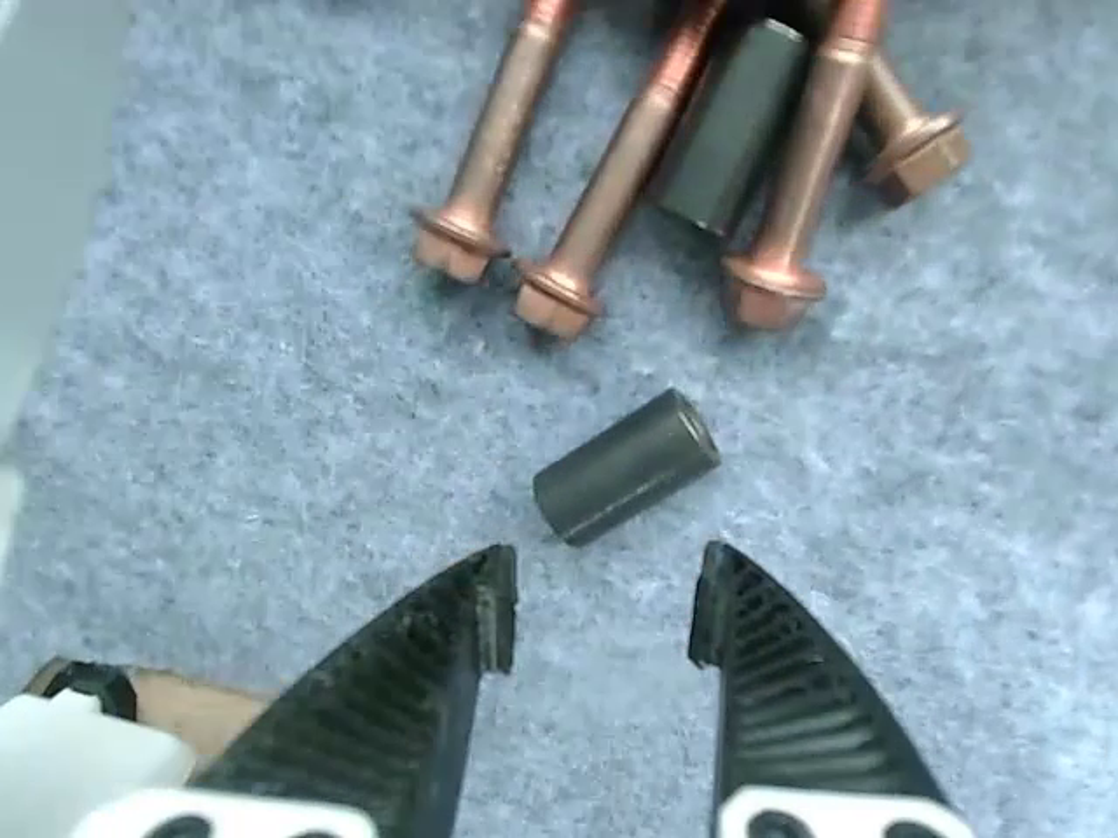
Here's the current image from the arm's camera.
### Please report the distance between the lens and the loose sleeve located at column 628, row 465.
A. 0.08 m
B. 0.47 m
C. 0.15 m
D. 0.27 m
C

### What's the z-distance of the dark sleeve located at column 732, row 128 from the camera?
A. 0.06 m
B. 0.03 m
C. 0.13 m
C

### The loose sleeve located at column 628, row 465: how long?
A. 0.06 m
B. 0.04 m
B

### Does the loose sleeve located at column 628, row 465 have a width larger than 0.04 m?
A. Yes
B. No
B

